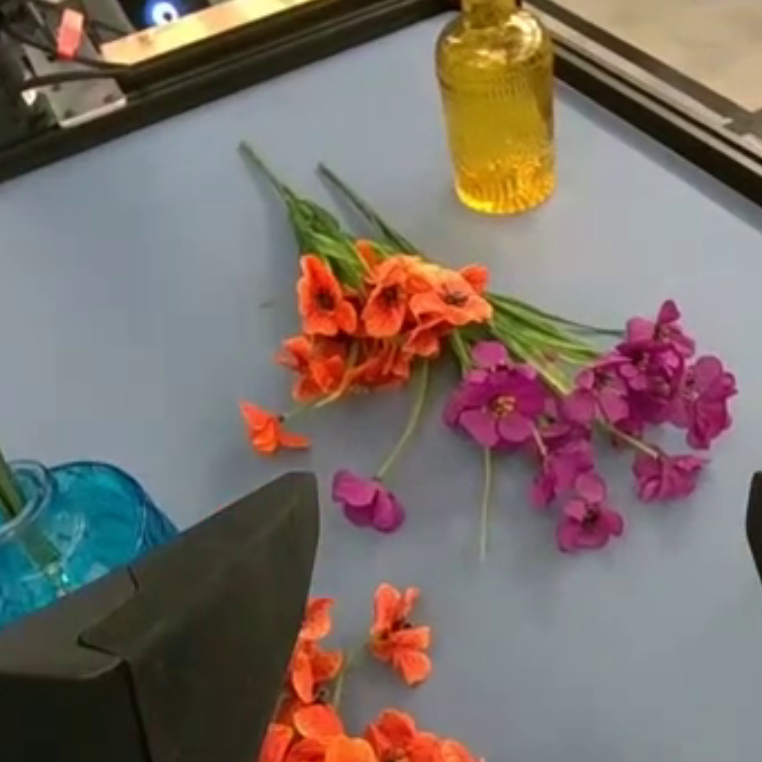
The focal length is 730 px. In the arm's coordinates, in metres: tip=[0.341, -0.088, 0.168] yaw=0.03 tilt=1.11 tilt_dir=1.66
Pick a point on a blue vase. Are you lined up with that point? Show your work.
Blue vase: at (34, 556)
Going straight down, the gripper lands: below the picture
Offset right in the picture ~ -0.154 m
Offset up in the picture ~ 0.047 m
Picture right, in the arm's axes = (cos(yaw), sin(yaw)) = (cos(0.03), sin(0.03)) = (1.000, 0.030)
Picture up, in the arm's axes = (-sin(yaw), cos(yaw)) = (-0.030, 1.000)
Move = offset right * picture right + offset up * picture up = -0.154 * (1.000, 0.030) + 0.047 * (-0.030, 1.000) = (-0.155, 0.042) m
Target = tip + move = (0.341, -0.088) + (-0.155, 0.042) = (0.186, -0.046) m
Length of the move = sqrt((-0.155)**2 + 0.042**2) = 0.161 m
Lined up (within 0.02 m)? 0.161 >= 0.02, so no
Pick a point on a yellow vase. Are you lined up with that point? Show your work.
Yellow vase: at (498, 97)
Going straight down, the gripper lands: below the picture
Offset right in the picture ~ -0.013 m
Offset up in the picture ~ 0.319 m
Picture right, in the arm's axes = (cos(yaw), sin(yaw)) = (cos(0.03), sin(0.03)) = (1.000, 0.030)
Picture up, in the arm's axes = (-sin(yaw), cos(yaw)) = (-0.030, 1.000)
Move = offset right * picture right + offset up * picture up = -0.013 * (1.000, 0.030) + 0.319 * (-0.030, 1.000) = (-0.023, 0.319) m
Target = tip + move = (0.341, -0.088) + (-0.023, 0.319) = (0.318, 0.231) m
Length of the move = sqrt((-0.023)**2 + 0.319**2) = 0.320 m
Lined up (within 0.02 m)? 0.320 >= 0.02, so no
